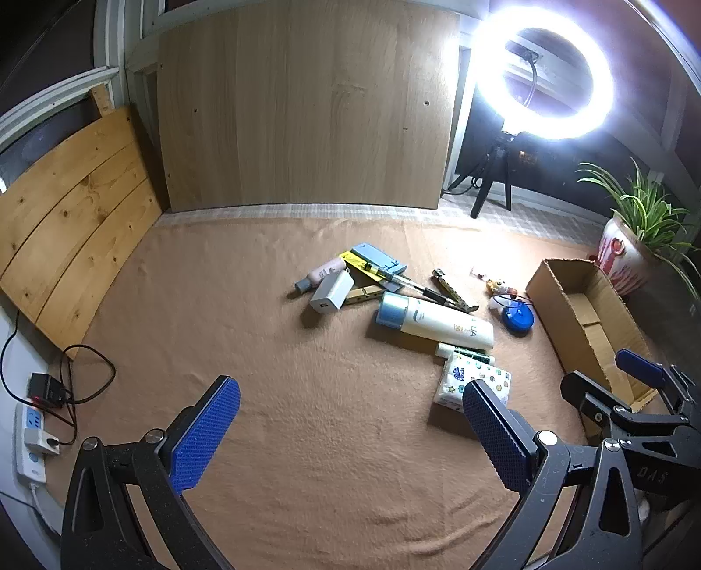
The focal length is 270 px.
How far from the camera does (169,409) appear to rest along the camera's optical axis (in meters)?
0.225

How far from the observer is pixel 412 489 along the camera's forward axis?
197mm

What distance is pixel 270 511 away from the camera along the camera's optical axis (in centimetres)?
17.6

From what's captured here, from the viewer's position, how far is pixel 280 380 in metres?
0.262

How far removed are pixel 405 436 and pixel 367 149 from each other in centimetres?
43.7

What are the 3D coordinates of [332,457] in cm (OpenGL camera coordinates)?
(-1.8, -14.4, -21.6)

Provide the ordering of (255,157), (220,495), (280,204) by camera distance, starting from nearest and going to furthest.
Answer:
(220,495) → (255,157) → (280,204)

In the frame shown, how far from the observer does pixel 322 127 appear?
39.3 cm

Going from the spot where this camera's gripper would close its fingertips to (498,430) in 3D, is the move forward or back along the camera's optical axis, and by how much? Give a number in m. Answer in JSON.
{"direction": "back", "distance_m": 0.057}

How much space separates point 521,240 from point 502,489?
44.6 cm

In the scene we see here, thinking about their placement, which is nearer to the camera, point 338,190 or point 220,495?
point 220,495

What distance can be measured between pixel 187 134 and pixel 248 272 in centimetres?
31.9

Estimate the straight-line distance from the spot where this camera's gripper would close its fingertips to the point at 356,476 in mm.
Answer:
145

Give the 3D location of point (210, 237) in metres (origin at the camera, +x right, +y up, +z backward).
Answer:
(-0.240, 0.103, -0.405)

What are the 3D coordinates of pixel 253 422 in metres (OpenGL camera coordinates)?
(-0.096, -0.120, -0.231)

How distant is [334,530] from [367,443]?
91mm

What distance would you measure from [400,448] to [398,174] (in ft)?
1.424

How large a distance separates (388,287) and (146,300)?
0.351 metres

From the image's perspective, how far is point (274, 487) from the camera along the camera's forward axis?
7.56 inches

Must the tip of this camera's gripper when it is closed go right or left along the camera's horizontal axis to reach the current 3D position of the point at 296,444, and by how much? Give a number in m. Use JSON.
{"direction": "left", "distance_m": 0.052}

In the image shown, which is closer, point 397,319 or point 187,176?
point 397,319

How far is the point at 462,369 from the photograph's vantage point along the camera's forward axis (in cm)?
24.9

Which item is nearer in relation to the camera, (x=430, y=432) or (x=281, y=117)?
(x=430, y=432)

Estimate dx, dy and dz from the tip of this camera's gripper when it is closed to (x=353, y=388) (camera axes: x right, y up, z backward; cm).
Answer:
(0.1, -5.6, -13.2)

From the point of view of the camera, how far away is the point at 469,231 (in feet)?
1.477

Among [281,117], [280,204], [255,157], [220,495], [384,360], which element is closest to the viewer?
[220,495]

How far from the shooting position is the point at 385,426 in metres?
0.237
